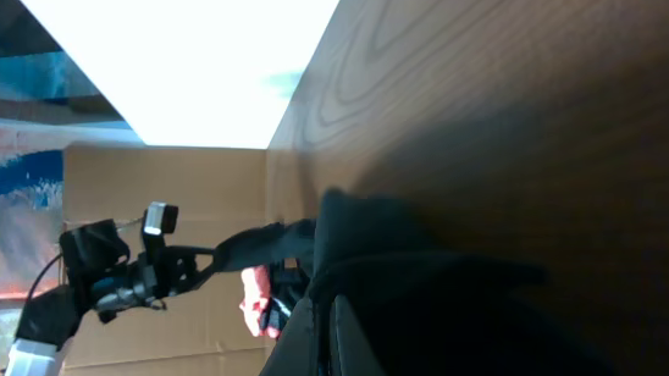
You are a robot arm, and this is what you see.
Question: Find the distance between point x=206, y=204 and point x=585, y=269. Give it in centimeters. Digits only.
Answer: 121.0

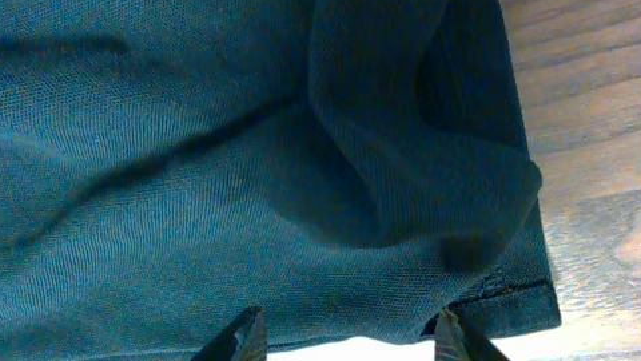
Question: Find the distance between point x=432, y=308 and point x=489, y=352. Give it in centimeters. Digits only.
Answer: 5.1

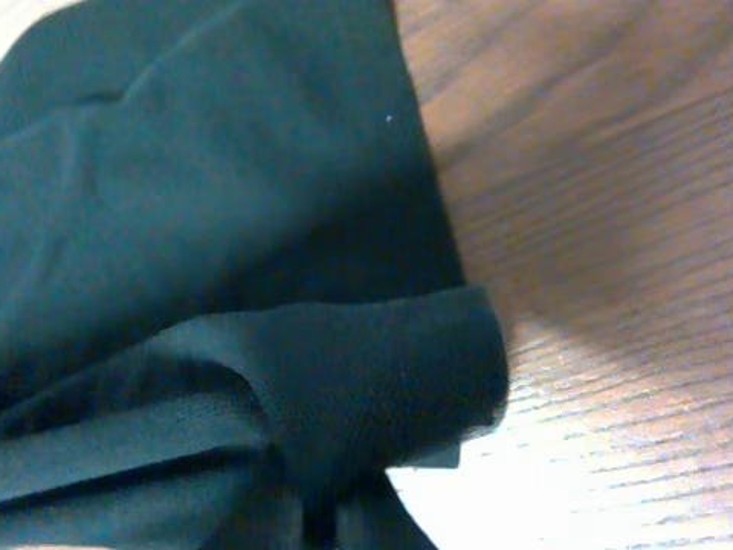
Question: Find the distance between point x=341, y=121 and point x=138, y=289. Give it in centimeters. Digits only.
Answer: 11.7

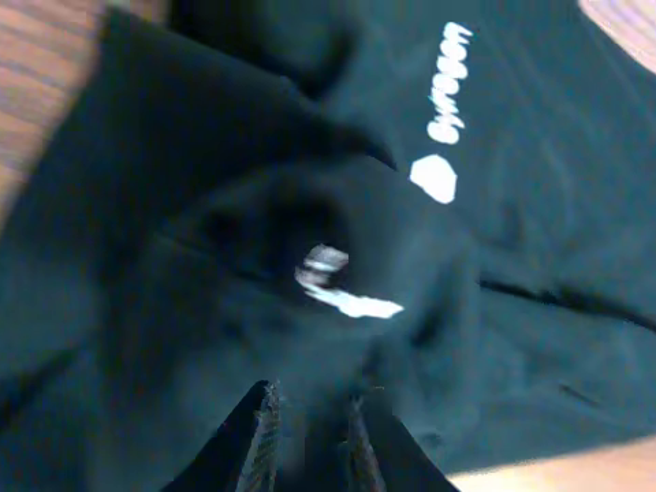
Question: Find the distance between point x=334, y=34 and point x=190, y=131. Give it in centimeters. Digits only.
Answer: 8.0

